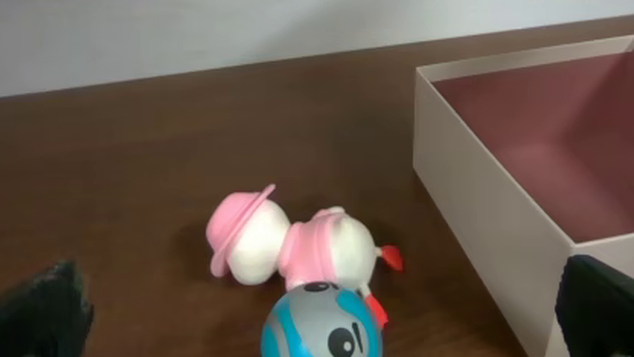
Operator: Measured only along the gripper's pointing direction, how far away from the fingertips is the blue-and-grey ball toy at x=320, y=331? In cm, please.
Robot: 8.3
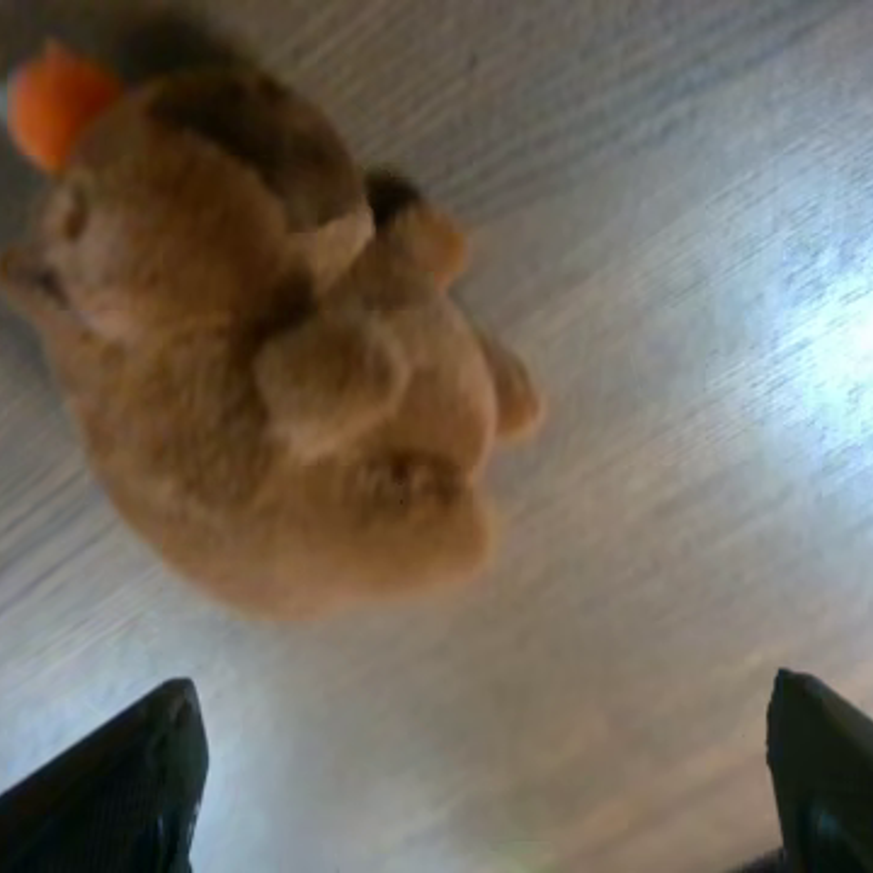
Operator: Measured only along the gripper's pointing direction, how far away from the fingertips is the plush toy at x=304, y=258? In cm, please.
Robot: 7.1
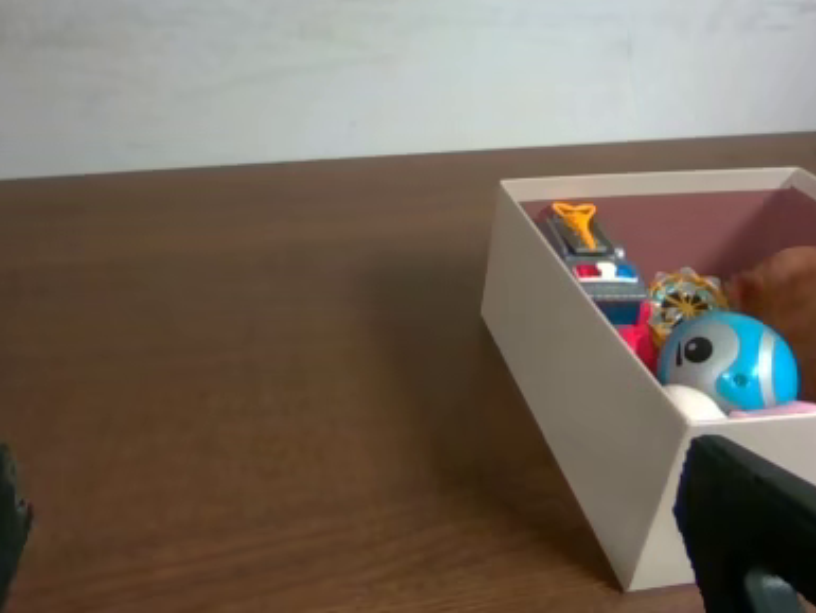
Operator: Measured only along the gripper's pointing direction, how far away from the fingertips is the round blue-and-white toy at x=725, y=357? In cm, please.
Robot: 17.2
